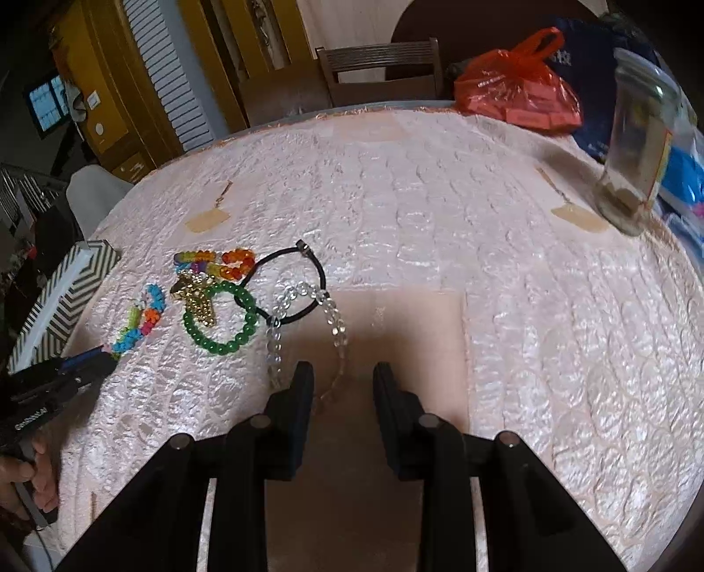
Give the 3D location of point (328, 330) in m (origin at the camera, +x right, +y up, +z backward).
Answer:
(-0.006, -0.016, -0.149)

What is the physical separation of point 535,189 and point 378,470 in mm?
265

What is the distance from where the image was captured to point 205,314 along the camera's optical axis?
17.3 cm

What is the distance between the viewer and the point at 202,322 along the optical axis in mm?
173

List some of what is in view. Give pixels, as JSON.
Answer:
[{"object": "clear bead bracelet", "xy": [304, 326]}, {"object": "black cord bracelet", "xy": [286, 282]}]

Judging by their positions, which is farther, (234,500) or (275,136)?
(275,136)

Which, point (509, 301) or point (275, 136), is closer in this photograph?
point (509, 301)

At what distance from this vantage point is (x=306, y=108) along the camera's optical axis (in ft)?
2.578

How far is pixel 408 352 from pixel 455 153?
0.246m

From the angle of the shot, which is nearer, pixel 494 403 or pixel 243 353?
pixel 494 403

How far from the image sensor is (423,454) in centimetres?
6.9

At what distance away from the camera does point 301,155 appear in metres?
0.317

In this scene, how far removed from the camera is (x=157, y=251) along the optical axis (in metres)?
0.257

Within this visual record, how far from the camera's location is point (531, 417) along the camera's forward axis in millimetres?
95

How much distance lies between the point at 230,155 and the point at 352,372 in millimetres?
457

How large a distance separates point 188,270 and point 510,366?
0.237m

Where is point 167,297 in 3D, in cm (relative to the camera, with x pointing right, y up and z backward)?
(-15.1, 0.3, -20.2)

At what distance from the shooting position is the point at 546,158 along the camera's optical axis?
0.220 metres
